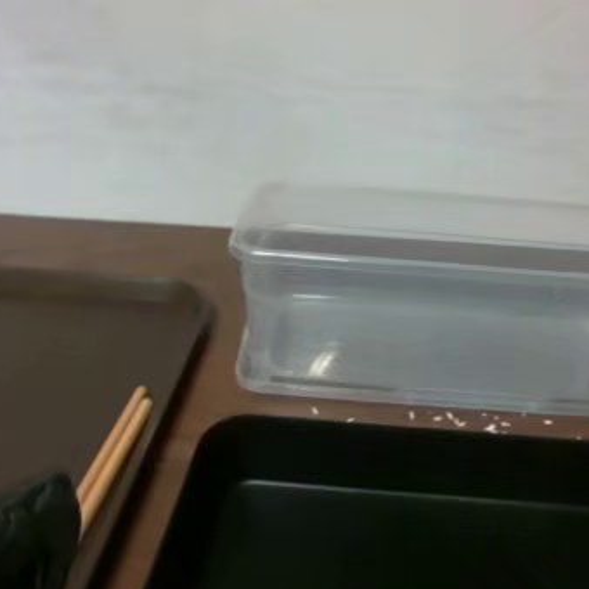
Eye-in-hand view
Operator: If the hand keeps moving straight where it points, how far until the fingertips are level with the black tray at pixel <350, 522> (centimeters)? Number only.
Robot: 14.9
